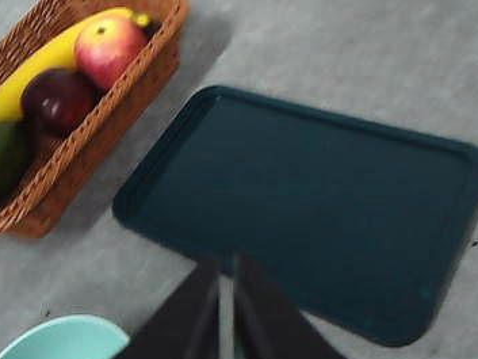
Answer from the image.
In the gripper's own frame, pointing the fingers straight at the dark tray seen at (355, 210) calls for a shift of 0.10 m to the right and 0.14 m down.
